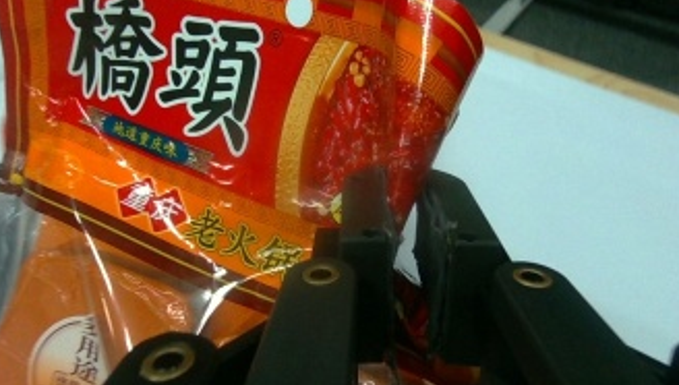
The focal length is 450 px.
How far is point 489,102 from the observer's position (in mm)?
325

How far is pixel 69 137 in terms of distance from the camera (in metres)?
0.13

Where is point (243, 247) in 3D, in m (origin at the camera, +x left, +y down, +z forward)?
(0.024, 0.014, 0.116)

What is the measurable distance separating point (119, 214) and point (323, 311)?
0.276 feet

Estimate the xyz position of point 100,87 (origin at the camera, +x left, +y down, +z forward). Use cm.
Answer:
(6.6, -2.9, 12.5)

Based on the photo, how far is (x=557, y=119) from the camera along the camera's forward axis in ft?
1.03

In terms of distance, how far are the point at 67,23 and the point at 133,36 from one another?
22 millimetres

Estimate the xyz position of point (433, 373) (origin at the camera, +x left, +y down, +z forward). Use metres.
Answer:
(-0.018, 0.035, 0.088)

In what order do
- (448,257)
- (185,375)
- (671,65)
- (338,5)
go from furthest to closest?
1. (671,65)
2. (338,5)
3. (448,257)
4. (185,375)

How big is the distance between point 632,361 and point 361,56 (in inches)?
3.05

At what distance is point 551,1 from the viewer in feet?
5.31

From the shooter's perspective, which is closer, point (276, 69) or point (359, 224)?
point (359, 224)

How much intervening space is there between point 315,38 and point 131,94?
55 millimetres

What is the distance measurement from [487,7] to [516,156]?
1.49 meters

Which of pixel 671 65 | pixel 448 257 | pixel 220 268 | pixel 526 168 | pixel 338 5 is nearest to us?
pixel 448 257

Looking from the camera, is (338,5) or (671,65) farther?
(671,65)

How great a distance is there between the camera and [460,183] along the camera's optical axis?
98mm

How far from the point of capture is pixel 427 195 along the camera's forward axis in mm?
97

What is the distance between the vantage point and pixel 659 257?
0.24m

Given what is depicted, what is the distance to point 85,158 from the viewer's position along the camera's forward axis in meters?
0.13

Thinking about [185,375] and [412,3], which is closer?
[185,375]

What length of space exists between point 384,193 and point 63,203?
0.308 ft

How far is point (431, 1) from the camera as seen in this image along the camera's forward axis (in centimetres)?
8.9
